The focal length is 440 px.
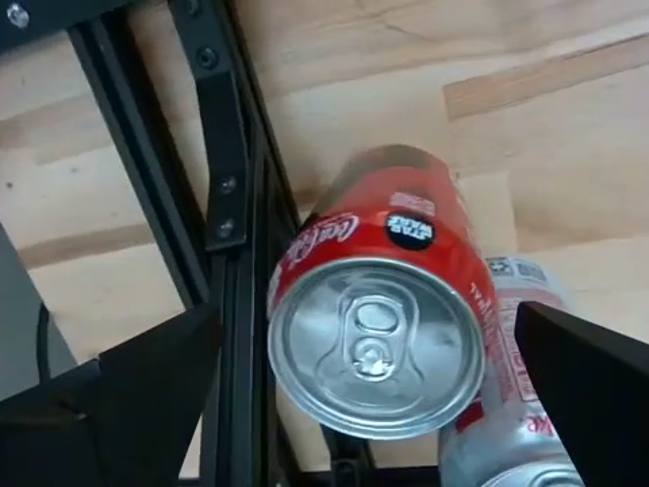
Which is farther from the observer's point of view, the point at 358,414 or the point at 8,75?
the point at 8,75

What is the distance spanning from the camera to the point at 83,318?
0.29 meters

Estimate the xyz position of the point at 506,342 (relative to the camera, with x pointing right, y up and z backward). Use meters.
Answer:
(0.064, -0.035, -0.152)

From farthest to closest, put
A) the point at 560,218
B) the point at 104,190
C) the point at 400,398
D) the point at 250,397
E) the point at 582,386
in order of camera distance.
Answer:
the point at 104,190 → the point at 560,218 → the point at 250,397 → the point at 400,398 → the point at 582,386

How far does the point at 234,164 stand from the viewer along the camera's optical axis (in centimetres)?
18.5

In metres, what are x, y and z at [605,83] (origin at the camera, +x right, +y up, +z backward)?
(0.118, 0.067, -0.181)

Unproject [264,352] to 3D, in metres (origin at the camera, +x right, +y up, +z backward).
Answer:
(-0.022, -0.041, -0.164)

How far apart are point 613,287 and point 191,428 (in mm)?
212

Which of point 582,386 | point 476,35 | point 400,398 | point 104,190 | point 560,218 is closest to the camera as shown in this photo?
point 582,386

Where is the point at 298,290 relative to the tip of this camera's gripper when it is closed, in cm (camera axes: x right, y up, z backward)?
(-1.9, 0.8, -0.1)

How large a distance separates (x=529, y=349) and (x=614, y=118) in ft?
0.46

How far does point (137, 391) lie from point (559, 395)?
3.19 inches

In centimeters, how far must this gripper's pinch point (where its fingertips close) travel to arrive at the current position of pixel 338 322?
0.9

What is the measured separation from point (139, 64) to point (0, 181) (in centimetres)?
12.3

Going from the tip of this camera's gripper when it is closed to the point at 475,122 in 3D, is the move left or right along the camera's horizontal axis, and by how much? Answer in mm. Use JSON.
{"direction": "right", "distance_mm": 56}

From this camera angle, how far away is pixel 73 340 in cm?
29.6

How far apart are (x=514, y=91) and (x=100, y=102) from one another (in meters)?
0.19

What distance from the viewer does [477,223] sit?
8.47 inches

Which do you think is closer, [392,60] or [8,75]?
[392,60]

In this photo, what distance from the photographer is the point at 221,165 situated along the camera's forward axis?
18.6 centimetres

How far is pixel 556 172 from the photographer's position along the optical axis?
7.81 inches

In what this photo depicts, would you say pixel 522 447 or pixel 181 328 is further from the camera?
pixel 522 447

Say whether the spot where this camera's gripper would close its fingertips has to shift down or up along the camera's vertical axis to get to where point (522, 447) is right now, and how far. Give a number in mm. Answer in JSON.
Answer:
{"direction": "down", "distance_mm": 38}

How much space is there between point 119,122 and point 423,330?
0.572 ft

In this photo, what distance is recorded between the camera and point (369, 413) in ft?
0.38

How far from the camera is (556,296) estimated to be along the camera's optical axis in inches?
7.59

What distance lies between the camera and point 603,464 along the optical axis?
7.7 centimetres
